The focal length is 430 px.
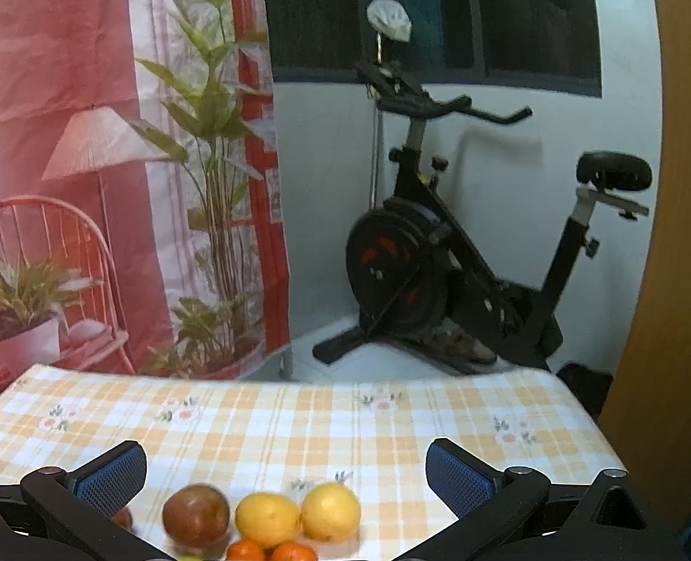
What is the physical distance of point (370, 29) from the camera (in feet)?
5.466

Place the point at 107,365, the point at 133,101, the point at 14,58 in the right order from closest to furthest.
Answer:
the point at 14,58 → the point at 133,101 → the point at 107,365

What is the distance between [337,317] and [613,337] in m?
1.113

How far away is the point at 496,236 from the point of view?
58.24 inches

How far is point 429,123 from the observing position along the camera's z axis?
1.578 m

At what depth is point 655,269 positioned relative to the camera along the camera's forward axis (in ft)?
2.055

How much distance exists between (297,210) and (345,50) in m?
0.800

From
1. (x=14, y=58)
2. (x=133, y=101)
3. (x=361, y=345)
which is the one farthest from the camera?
(x=361, y=345)

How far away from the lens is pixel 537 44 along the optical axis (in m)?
1.270

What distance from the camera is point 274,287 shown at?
1181 millimetres

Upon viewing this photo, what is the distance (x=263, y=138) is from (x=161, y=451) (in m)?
0.816

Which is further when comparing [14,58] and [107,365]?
[107,365]

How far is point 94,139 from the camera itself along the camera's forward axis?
0.694 metres

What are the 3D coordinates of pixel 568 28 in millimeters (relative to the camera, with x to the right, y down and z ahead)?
(780, -880, 1148)

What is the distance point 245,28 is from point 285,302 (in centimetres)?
75.9

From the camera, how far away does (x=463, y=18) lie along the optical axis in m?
1.461

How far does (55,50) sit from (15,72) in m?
0.087

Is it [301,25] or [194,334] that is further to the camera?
[301,25]

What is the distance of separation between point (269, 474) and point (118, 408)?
0.265 metres

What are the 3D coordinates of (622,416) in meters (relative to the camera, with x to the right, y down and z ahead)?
(0.565, 0.242, 0.705)

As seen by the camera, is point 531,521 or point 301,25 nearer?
point 531,521

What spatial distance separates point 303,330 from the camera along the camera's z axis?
171.4 cm

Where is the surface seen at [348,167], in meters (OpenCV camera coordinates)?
(0.019, -0.451, 1.684)
